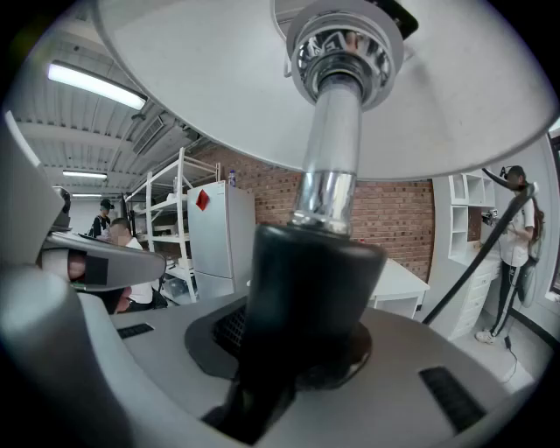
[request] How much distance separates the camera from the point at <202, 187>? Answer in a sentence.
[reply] From the lens, the point at <202, 187> is about 109.6 cm away.
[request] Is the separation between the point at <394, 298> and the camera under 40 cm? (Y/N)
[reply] N.
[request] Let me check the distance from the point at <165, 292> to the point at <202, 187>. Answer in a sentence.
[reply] The segment joining the point at <165, 292> and the point at <202, 187> has a length of 169.3 cm.
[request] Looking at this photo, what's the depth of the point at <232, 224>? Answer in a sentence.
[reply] Along the camera's viewing axis, the point at <232, 224> is 113.2 cm out.
